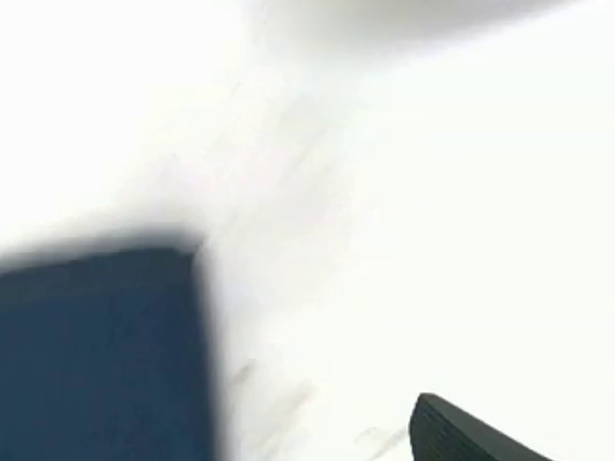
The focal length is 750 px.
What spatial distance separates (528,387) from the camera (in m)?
0.337

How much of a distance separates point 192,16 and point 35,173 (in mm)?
129

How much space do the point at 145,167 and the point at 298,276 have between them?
10.9 centimetres

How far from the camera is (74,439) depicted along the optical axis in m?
0.382

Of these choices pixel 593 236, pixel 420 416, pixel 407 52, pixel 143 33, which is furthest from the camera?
pixel 143 33

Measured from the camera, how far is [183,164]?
0.406 meters

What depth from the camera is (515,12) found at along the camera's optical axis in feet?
1.204

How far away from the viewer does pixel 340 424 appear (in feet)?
1.175

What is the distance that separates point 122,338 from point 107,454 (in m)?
0.062

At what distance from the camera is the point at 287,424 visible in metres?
0.366

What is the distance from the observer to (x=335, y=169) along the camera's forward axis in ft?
1.247

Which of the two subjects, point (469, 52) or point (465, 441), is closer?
point (465, 441)

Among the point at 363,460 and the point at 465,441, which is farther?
the point at 363,460

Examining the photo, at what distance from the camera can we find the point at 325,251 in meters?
0.375

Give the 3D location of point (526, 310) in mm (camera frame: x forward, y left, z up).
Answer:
(343, -96, -36)

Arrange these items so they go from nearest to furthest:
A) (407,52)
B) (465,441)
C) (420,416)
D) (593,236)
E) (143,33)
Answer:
(465,441) → (420,416) → (593,236) → (407,52) → (143,33)

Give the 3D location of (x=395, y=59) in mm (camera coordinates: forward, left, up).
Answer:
(380, -41, 81)

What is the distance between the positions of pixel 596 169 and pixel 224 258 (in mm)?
178

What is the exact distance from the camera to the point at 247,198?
0.391 meters

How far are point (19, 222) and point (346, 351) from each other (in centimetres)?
21.2

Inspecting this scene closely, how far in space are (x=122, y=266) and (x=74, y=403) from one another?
0.079 metres

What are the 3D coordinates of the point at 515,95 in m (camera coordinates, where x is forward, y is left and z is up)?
(0.361, -0.093, 0.060)

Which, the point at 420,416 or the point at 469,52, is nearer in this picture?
the point at 420,416
